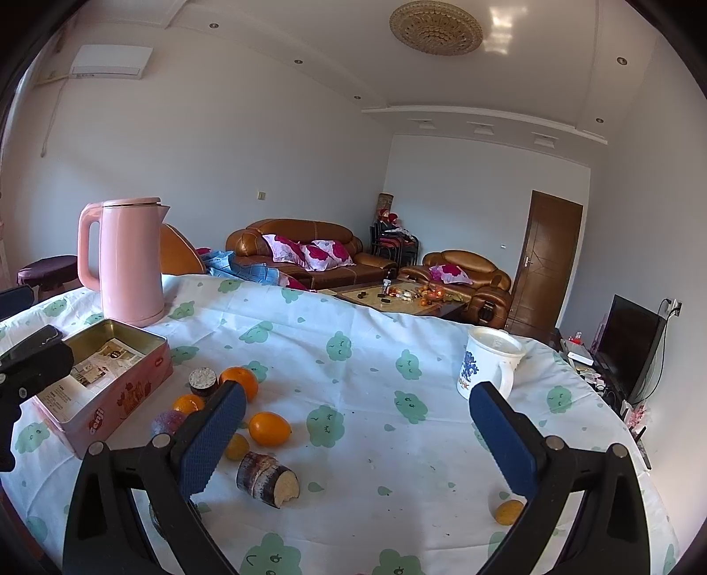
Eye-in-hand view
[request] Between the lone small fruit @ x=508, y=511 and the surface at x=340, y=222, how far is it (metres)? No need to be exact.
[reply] 4.1 m.
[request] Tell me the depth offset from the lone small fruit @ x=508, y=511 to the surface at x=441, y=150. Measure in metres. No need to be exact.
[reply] 3.8 m.
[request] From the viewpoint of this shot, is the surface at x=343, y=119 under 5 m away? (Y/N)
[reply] Y.
